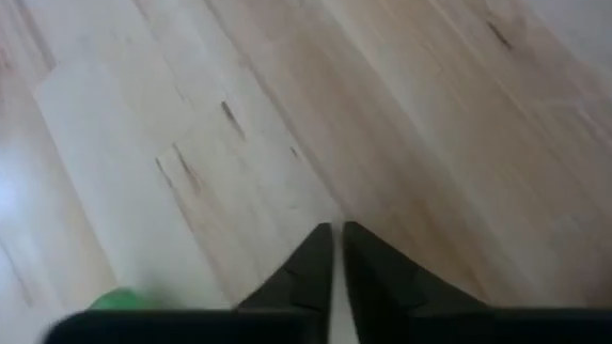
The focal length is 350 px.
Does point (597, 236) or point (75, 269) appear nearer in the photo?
point (597, 236)

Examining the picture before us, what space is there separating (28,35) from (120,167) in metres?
0.087

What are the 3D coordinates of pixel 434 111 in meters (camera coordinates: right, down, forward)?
(0.037, -0.018, 0.100)

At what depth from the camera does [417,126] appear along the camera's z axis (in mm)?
101

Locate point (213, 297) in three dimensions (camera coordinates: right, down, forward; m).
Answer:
(-0.033, 0.045, 0.124)

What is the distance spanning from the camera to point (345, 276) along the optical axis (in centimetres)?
9.8

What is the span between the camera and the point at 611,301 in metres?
0.084

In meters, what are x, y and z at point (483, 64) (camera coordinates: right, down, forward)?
(0.050, -0.030, 0.096)

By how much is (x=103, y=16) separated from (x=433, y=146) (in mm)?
144

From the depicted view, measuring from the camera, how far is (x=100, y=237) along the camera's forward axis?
0.469 feet

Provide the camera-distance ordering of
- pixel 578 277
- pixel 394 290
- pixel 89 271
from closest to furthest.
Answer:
1. pixel 394 290
2. pixel 578 277
3. pixel 89 271

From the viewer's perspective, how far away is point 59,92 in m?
0.154

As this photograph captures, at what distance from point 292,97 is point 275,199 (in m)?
0.034

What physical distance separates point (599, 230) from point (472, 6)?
6.7cm

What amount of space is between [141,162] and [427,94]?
10.9 centimetres

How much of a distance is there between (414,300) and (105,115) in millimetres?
141

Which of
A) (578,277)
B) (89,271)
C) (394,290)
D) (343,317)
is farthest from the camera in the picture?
(89,271)

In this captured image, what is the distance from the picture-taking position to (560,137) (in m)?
0.089

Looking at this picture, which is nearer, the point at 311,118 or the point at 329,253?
the point at 329,253

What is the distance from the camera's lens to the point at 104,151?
144 millimetres

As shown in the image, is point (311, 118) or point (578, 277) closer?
point (578, 277)

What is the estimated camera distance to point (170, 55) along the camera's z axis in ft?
0.438

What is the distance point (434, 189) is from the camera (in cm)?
9.9
